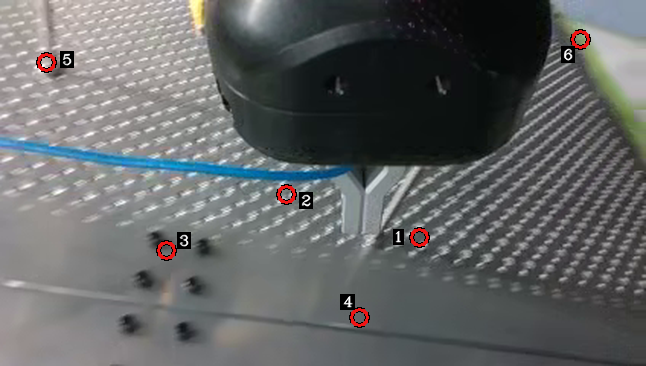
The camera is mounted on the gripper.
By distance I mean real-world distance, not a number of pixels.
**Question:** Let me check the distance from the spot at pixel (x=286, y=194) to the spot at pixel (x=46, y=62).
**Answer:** 22.6 cm

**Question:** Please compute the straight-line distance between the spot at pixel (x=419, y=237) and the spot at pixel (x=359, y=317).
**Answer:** 10.0 cm

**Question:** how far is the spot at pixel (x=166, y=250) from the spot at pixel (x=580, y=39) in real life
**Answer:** 81.7 cm

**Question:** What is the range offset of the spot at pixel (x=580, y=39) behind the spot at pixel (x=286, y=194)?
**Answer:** 44.9 cm

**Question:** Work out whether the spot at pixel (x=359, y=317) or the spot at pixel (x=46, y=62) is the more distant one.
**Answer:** the spot at pixel (x=46, y=62)

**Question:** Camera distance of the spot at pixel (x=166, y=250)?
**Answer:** 30.5 cm

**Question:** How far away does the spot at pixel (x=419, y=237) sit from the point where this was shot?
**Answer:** 38.1 cm

